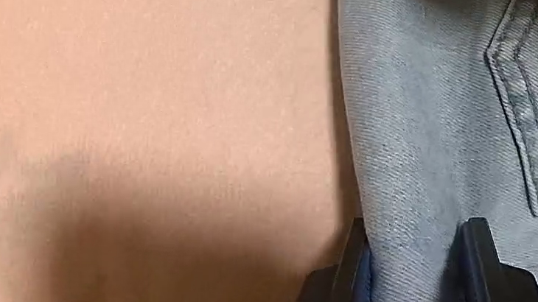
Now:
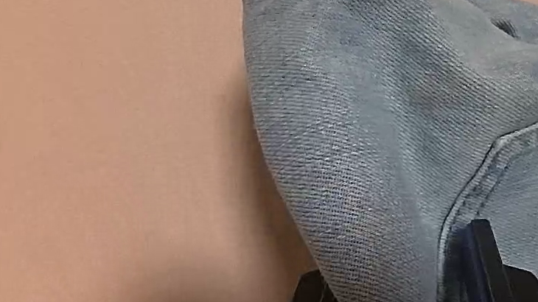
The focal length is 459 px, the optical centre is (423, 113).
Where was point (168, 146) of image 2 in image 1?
out of view
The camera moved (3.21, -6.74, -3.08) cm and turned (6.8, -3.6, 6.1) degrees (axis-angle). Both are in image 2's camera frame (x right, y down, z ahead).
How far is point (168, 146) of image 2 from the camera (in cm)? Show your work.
Match in image 1: out of view, so can't triangulate
Depth by eye ≈ 19.0 cm
